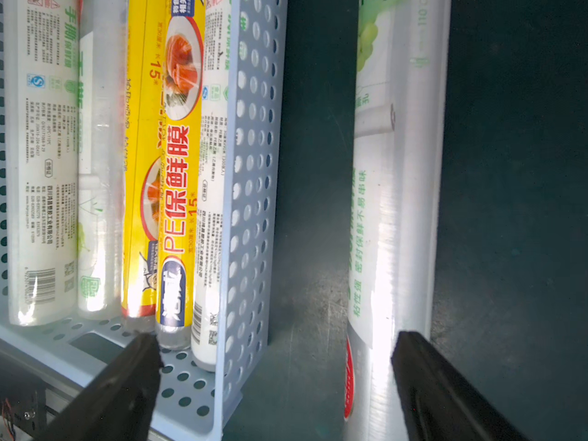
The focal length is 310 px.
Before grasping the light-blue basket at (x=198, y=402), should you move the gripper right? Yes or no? no
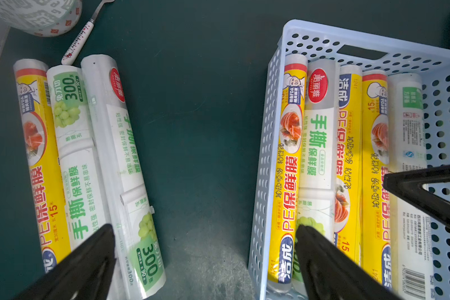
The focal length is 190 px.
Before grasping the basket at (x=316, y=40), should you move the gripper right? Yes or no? yes
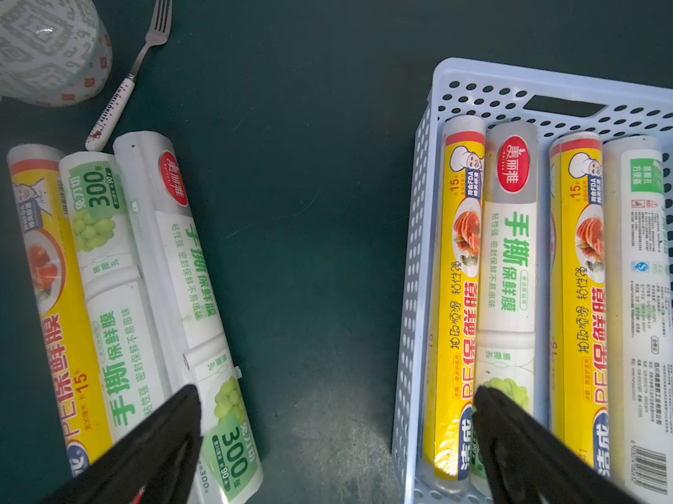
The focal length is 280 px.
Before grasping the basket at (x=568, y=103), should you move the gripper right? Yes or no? yes
